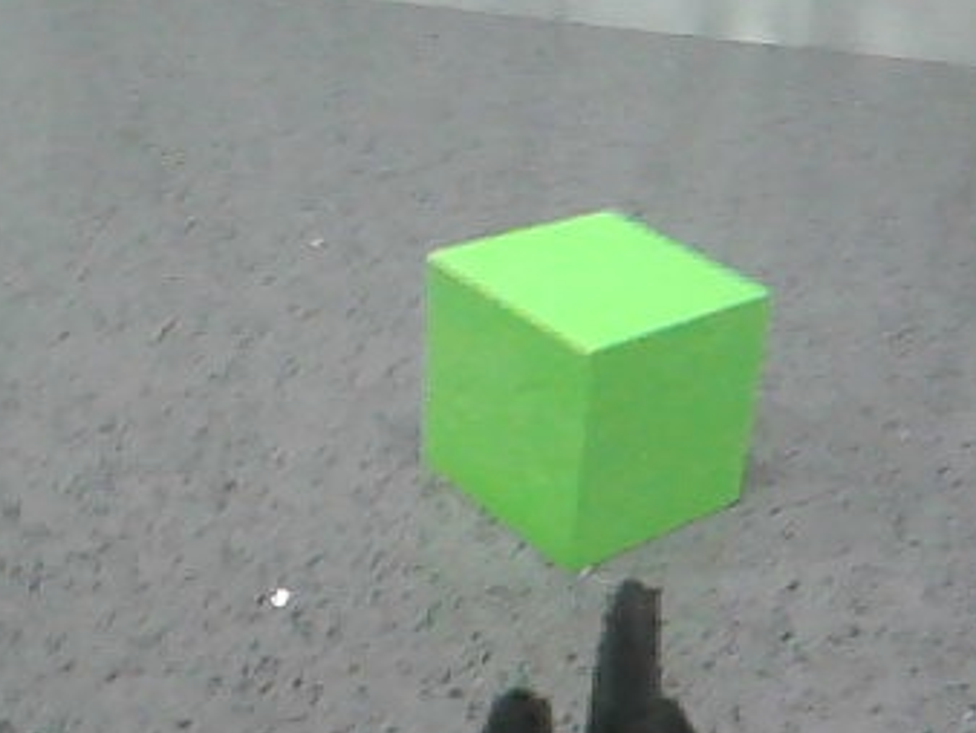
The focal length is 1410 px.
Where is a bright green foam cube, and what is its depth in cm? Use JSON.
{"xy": [590, 350], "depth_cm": 30.7}
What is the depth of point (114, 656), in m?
0.298
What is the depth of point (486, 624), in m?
0.319
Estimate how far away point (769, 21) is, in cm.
75.6
